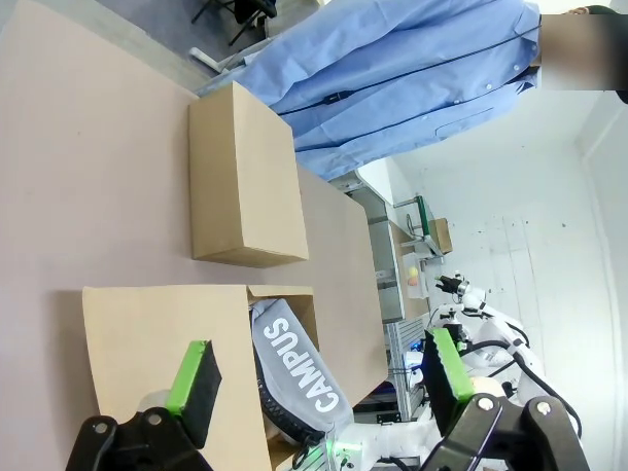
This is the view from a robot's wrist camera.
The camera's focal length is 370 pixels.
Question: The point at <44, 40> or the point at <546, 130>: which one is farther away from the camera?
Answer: point at <546, 130>

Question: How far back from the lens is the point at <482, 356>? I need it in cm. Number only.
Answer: 104.5

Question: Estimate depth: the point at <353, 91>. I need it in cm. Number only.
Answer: 75.4

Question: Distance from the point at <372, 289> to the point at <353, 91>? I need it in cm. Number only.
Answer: 64.0

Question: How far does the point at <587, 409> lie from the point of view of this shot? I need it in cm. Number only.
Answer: 287.4

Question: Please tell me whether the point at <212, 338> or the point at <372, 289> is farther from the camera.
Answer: point at <372, 289>

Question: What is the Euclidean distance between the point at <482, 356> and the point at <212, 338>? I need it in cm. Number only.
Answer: 96.2

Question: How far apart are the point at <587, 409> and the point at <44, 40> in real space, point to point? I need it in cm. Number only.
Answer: 459.3

